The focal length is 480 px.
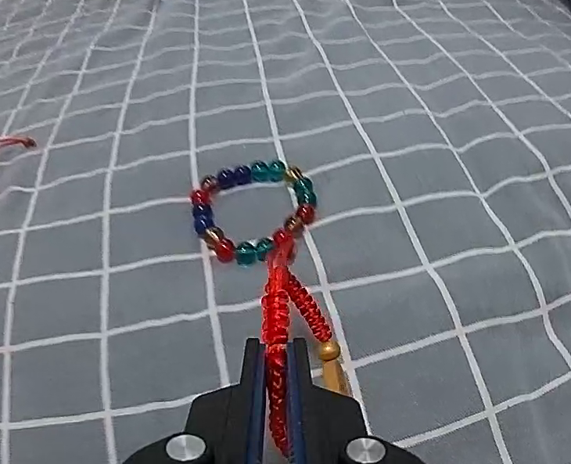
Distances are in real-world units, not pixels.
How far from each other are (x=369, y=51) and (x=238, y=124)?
0.449ft

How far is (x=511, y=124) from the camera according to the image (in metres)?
0.276

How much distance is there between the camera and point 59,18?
46.0 cm

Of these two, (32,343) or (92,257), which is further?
(92,257)

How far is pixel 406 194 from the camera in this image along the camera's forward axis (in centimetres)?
24.3

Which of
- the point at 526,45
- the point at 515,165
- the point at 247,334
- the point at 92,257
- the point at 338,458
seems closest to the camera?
the point at 338,458

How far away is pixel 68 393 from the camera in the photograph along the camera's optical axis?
0.581 ft

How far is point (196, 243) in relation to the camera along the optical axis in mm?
229

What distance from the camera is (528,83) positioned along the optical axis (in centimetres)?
31.1

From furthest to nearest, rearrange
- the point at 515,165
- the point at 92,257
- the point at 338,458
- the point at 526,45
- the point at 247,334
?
the point at 526,45
the point at 515,165
the point at 92,257
the point at 247,334
the point at 338,458

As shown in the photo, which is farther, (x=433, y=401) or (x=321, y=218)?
(x=321, y=218)

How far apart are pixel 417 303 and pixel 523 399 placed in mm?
62

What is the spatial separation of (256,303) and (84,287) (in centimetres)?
8.3

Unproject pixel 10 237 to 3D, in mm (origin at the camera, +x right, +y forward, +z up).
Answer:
(-151, 234, -3)

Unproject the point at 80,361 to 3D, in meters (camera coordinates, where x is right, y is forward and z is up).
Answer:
(-0.087, 0.187, -0.055)

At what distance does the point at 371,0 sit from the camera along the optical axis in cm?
43.2

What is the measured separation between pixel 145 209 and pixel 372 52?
218 mm

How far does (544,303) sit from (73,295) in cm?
21.9

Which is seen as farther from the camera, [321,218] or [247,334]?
[321,218]

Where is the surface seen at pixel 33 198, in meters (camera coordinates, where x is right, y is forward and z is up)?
(-0.148, 0.255, 0.020)

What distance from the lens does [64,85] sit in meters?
0.350

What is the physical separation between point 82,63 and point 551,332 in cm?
39.8

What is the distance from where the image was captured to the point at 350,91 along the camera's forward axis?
1.024 feet
